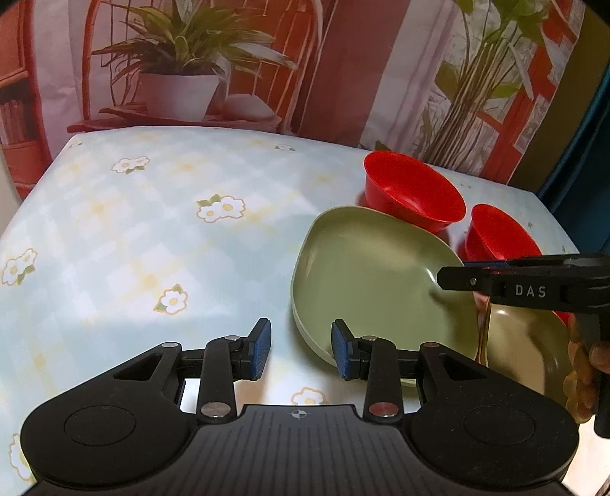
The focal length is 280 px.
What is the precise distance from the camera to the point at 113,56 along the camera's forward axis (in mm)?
307

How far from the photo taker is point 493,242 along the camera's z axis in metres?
0.29

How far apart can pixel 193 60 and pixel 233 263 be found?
1.171 feet

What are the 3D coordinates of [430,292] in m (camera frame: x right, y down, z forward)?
(0.108, 0.028, 0.217)

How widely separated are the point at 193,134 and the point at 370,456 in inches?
15.57

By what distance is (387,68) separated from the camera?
37.7cm

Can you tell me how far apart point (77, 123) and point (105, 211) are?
369mm

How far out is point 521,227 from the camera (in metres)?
0.27

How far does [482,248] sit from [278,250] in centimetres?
18.9

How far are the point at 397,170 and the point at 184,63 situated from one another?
360 mm

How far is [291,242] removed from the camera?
0.24m

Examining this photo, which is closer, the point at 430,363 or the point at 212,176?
the point at 430,363

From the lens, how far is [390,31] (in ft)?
1.06

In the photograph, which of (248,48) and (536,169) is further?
(536,169)

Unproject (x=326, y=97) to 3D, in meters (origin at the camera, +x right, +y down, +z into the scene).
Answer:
(0.046, -0.269, 0.422)

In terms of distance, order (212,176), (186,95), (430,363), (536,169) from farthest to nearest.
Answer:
(536,169) > (186,95) > (212,176) > (430,363)

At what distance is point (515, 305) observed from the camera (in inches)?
5.70

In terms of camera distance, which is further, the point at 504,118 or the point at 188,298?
the point at 504,118

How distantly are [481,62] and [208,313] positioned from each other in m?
0.56

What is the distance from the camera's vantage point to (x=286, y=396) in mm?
160

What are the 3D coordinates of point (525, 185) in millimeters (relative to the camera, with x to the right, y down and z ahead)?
(583, -186, 546)

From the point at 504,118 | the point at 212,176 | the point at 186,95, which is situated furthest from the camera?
the point at 504,118

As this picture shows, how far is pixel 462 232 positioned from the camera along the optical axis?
317 mm
